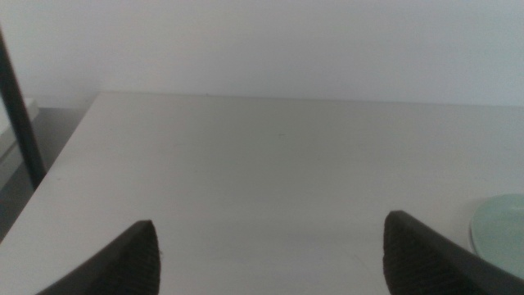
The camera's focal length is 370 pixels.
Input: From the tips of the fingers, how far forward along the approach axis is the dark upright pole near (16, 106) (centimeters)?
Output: Ignoring sideways offset, the dark upright pole near (16, 106) is ahead of the fingertips along the approach axis by 29.3 cm.
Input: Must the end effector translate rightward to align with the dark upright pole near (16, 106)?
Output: No
